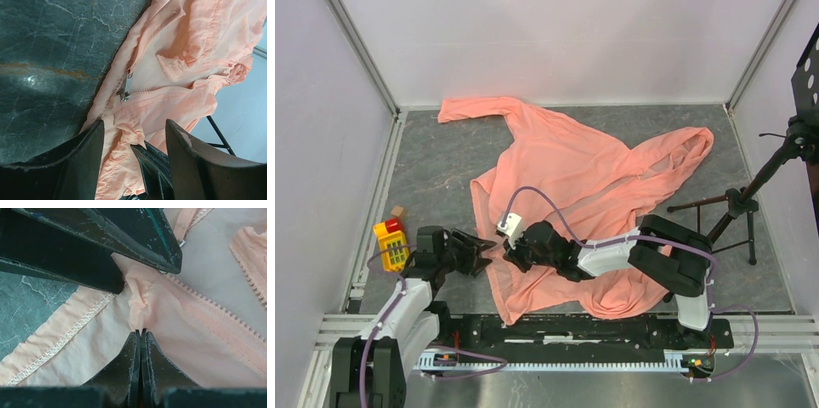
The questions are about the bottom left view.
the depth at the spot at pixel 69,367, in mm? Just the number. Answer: 178
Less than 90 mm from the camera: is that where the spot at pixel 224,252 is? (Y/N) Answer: N
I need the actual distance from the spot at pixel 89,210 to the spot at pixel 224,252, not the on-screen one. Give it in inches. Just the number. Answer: 4.4
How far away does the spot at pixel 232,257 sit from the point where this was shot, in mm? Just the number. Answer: 175
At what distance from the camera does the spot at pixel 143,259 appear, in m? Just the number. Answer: 0.124
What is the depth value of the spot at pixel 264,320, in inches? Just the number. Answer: 6.4
